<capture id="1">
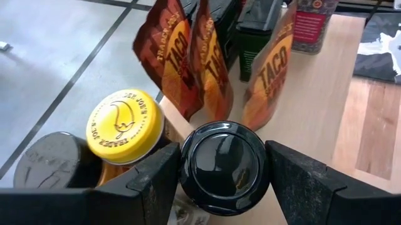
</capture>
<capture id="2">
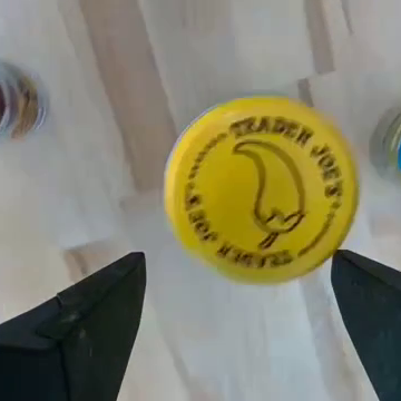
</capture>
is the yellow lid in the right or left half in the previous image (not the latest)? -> left
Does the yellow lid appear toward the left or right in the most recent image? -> right
